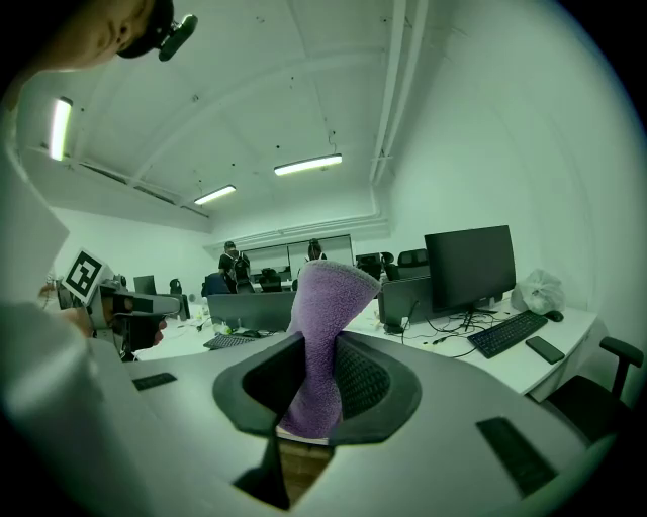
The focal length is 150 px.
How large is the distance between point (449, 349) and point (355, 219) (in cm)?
316.5

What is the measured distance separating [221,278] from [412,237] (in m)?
3.070

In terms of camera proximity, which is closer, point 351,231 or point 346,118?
point 346,118

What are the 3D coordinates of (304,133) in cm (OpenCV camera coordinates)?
(-28.3, -215.7, 226.6)

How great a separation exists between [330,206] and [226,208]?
3.280 metres

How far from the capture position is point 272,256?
4406 mm

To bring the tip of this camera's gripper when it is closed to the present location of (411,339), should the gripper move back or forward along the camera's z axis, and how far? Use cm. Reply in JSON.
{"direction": "forward", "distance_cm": 48.1}

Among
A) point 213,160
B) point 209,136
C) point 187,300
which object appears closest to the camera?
point 187,300

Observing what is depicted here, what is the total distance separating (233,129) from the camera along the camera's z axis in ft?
6.241

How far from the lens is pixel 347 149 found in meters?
2.668

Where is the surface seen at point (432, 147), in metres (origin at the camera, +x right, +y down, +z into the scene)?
(1.309, -1.274, 1.338)

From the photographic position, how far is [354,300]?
96mm

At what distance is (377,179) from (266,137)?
93.49 inches

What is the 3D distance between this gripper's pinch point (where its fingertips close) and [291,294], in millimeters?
771

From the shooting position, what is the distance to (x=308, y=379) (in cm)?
9.1

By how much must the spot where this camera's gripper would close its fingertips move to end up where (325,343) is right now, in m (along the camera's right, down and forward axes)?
(0.010, 0.003, -0.017)

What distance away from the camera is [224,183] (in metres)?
3.246

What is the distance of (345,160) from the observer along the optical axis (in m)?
2.950

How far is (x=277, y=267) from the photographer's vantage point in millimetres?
4361

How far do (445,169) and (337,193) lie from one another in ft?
8.414

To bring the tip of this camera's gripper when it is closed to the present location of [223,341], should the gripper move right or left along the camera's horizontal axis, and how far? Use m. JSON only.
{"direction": "left", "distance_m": 0.504}

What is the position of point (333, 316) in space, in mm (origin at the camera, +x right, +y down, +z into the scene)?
(8, 38, 93)

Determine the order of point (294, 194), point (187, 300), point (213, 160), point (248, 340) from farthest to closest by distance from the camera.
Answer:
point (294, 194) > point (213, 160) > point (187, 300) > point (248, 340)

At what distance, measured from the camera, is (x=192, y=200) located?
11.085 feet

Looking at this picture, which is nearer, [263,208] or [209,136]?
[209,136]

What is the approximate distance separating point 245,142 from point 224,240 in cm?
277.1

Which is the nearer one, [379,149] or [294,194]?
[379,149]
